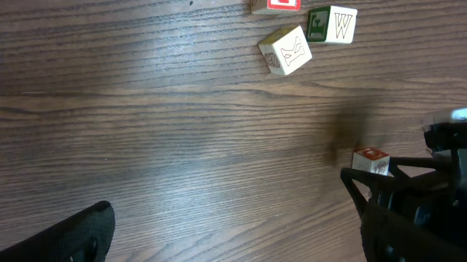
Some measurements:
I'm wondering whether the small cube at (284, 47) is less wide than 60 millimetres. Yes.
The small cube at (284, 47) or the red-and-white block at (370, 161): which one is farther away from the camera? The red-and-white block.
